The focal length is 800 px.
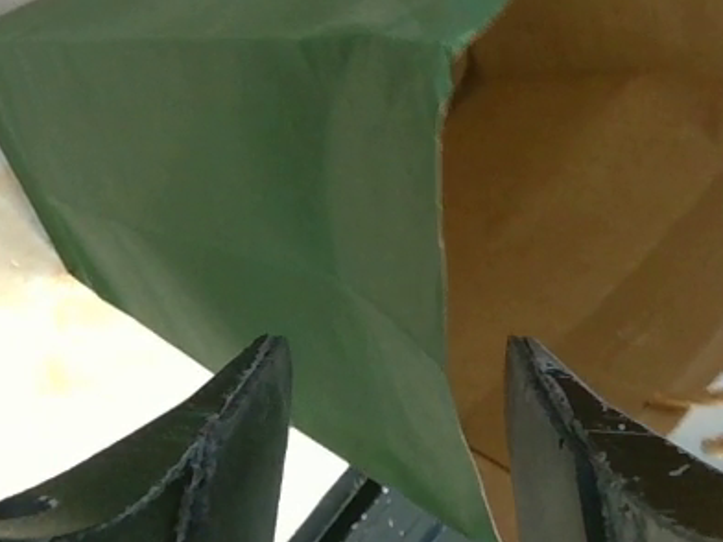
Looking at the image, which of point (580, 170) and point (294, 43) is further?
point (580, 170)

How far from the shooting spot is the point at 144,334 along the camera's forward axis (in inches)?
15.48

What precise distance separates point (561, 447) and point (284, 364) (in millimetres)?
56

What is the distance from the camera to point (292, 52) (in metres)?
0.151

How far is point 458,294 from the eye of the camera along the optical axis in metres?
0.284

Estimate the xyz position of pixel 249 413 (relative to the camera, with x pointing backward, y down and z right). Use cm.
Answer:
(-10.7, 1.9, -1.5)

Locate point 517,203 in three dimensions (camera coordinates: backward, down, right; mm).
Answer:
(-301, -26, 60)

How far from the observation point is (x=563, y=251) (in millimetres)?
276

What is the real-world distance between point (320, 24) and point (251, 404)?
0.243 ft

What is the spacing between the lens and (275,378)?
0.128m

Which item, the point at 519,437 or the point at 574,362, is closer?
the point at 519,437

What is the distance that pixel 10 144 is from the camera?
321 mm

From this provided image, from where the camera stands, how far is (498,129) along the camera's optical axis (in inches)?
13.36

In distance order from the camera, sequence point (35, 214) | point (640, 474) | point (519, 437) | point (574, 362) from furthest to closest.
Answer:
point (35, 214) → point (574, 362) → point (519, 437) → point (640, 474)

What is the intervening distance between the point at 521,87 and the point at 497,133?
2.8 cm

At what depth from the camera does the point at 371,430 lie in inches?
7.78

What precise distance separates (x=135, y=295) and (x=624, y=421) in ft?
0.750

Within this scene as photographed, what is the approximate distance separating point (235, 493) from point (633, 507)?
0.150ft

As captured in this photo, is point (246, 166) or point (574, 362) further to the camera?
point (574, 362)

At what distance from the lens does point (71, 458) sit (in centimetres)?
38.2

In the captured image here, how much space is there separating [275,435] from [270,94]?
2.87 inches

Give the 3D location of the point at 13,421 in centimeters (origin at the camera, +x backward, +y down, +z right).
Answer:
(-36.3, 6.7, -15.5)

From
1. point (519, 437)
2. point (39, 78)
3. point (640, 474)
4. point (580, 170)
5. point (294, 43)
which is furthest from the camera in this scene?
point (580, 170)
